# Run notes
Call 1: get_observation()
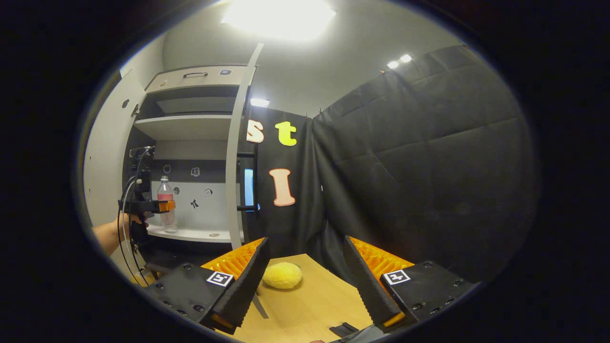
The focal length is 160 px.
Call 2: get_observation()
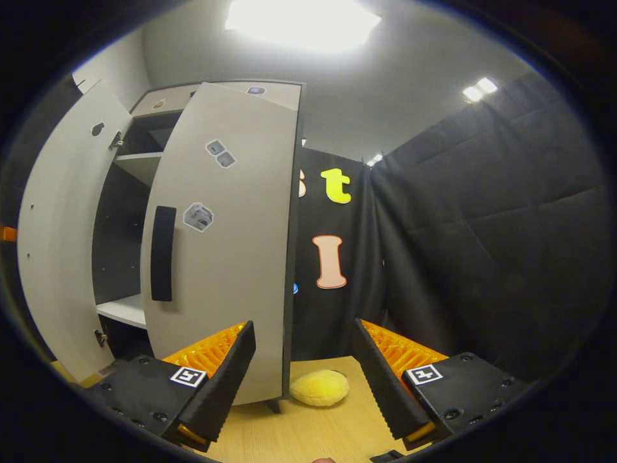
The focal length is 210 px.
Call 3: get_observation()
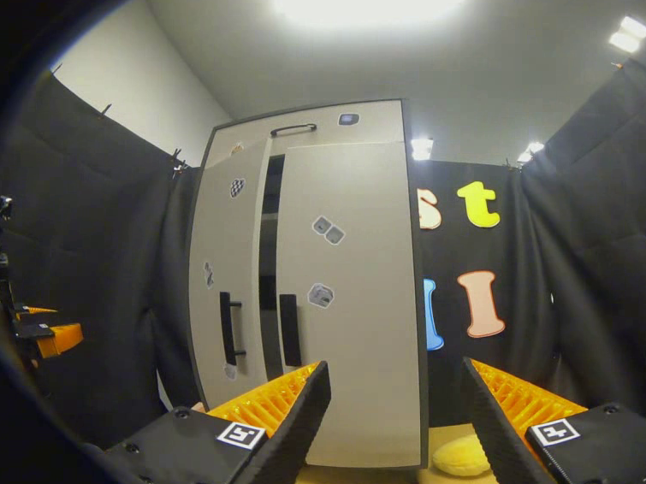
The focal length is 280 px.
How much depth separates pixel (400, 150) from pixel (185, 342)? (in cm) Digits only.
49.7
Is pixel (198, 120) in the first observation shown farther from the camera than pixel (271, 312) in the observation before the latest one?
yes
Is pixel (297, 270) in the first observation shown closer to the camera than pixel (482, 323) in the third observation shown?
yes
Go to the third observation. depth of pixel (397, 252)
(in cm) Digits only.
46.2
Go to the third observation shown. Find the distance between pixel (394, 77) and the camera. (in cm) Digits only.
191.7
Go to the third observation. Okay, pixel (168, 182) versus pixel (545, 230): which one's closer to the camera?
pixel (545, 230)
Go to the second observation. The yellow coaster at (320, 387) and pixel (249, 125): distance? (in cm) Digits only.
76.2
